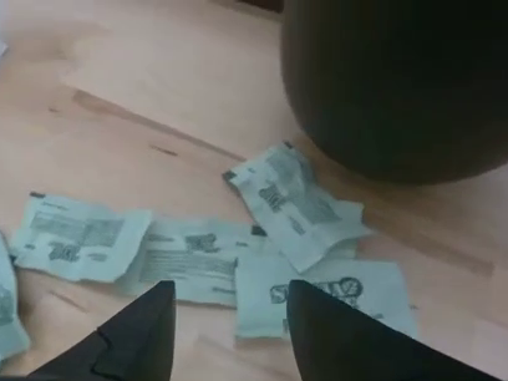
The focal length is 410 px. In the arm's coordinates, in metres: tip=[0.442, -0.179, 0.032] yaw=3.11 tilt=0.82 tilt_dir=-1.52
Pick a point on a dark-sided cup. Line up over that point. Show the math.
Dark-sided cup: pixel (417, 75)
Going straight down, the gripper lands at: (234, 326)
Gap right in the image ≈ 0.053 m
Gap up in the image ≈ 0.055 m
Image right, in the arm's axes = (cos(yaw), sin(yaw)) = (cos(3.11), sin(3.11)) = (-1.000, 0.032)
Image up, in the arm's axes = (-sin(yaw), cos(yaw)) = (-0.032, -1.000)
Move = gap right × image right + gap up × image up = 0.053 × (-1.000, 0.032) + 0.055 × (-0.032, -1.000) = (-0.055, -0.053) m
Target = tip + move = (0.442, -0.179) + (-0.055, -0.053) = (0.387, -0.232) m
Length of the move = √((-0.055)² + (-0.053)²) = 0.076 m
Already lined up (within 0.02 m)? 0.076 ≥ 0.02, so no
